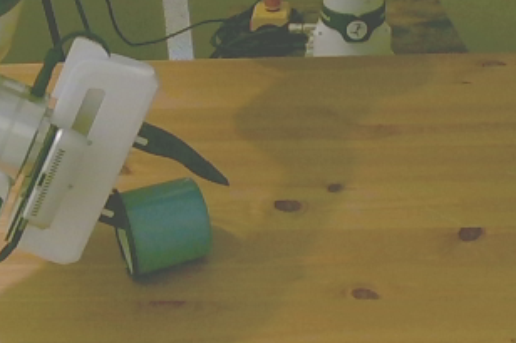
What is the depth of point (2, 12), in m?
0.52
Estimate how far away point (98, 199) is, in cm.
59.0
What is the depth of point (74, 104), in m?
0.56
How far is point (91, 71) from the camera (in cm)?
54.8
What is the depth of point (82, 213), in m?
0.59
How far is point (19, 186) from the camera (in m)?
0.56
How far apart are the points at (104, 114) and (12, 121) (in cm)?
7.5
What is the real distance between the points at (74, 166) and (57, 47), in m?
0.10
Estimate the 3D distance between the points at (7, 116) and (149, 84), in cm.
11.8
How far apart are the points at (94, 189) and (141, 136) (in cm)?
6.4
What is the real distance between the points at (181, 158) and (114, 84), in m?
0.09
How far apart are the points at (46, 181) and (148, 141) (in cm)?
9.6
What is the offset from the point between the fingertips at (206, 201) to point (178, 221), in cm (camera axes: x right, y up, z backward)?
-2.8, -2.0, -0.1
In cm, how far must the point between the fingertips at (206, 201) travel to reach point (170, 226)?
4.2
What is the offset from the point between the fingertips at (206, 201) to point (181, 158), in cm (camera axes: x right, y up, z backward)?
-2.0, 4.5, 3.3
